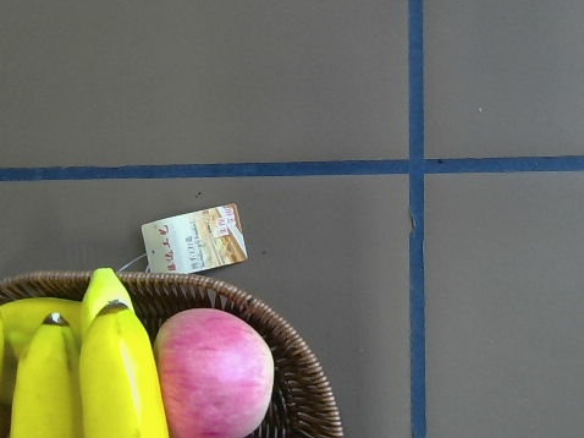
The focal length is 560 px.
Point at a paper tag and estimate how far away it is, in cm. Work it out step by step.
Position in the image: (200, 240)
Endpoints: (147, 252), (241, 231)
Size in pixels = √((241 − 147)² + (252 − 231)²) = 96 px
Actual size ≈ 7.0 cm
Depth = focal length × actual size ÷ size in pixels = 560 × 7.0 ÷ 96 = 40.8 cm
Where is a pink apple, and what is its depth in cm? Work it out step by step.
Position in the image: (214, 360)
Endpoints: (161, 385), (272, 366)
Size in pixels = √((272 − 161)² + (385 − 366)²) = 113 px
Actual size ≈ 6.5 cm
Depth = focal length × actual size ÷ size in pixels = 560 × 6.5 ÷ 113 = 32.2 cm
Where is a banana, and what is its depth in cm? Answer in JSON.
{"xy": [125, 421], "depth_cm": 29.2}
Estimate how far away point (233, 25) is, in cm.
41.3
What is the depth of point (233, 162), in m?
0.411
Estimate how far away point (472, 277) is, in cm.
38.4
